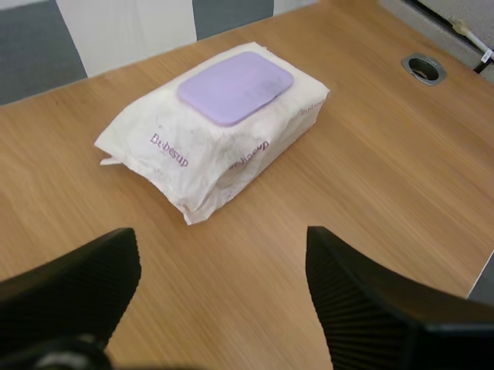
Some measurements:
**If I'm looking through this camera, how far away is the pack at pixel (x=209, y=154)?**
25.0 cm

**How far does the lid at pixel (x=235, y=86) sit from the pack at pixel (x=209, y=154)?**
7.4 cm

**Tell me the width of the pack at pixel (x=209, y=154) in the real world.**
12.2 cm

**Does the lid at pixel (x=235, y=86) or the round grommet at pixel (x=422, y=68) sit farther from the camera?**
The round grommet

